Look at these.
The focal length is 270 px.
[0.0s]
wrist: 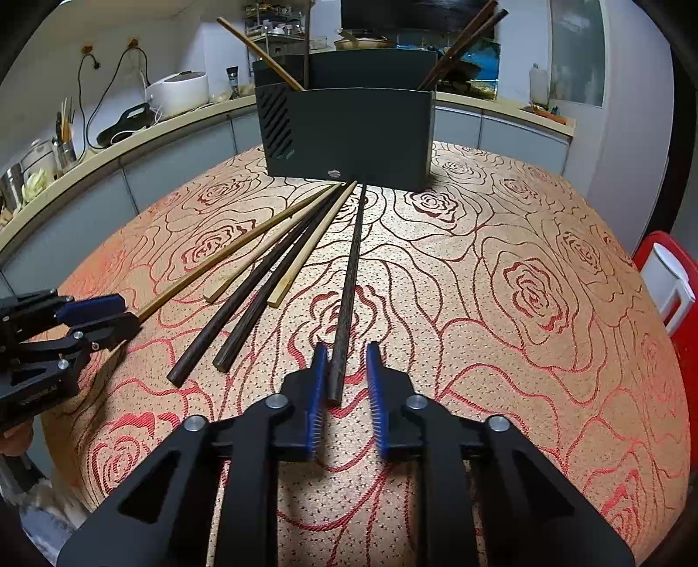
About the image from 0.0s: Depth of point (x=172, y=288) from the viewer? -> 16.9 centimeters
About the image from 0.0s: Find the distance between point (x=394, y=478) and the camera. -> 8.6 centimeters
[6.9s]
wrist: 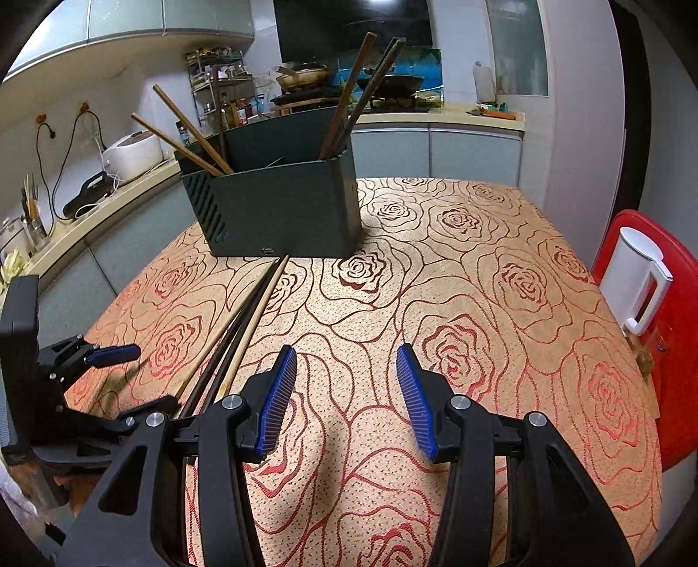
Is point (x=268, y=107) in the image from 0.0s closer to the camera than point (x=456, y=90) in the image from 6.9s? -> yes
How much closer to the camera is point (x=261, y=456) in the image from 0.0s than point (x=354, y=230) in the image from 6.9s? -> 25.1 centimeters
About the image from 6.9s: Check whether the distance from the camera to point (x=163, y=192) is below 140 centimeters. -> yes
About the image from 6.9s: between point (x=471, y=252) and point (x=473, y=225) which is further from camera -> point (x=473, y=225)
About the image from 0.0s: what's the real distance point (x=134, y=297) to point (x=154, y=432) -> 12.3 centimeters
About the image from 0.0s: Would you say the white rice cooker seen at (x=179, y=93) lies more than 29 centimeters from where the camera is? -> yes
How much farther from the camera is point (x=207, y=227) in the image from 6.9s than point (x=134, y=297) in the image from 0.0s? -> 15.2 centimeters
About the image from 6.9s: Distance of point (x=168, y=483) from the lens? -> 4.4 centimeters
